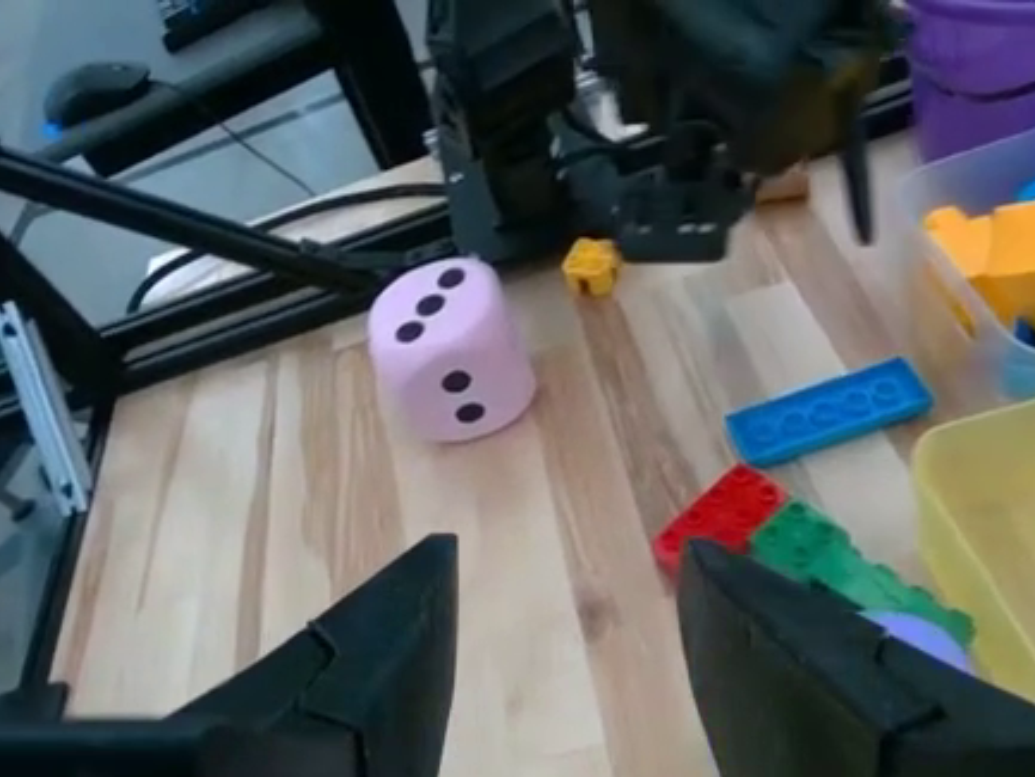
**Question:** Which edge should a side-to-side scan start from, left or right, if the blue block near (x=871, y=398) is meant to come ahead of the pink die near (x=445, y=345)?
**Answer:** right

**Question:** If a wiper moved rightward across the whole photo, which would it pass later, the pink die near (x=445, y=345) or the red block near (x=744, y=498)?
**Answer:** the red block

**Question:** To drag the blue block near (x=871, y=398) away from the centre of the photo, which way should it be pulled, right or left?
**Answer:** right

**Question:** Turn the image a quarter turn anticlockwise: which of the small yellow block near (x=589, y=266) or the red block near (x=744, y=498) is then nearer the left-hand edge?
**Answer:** the small yellow block

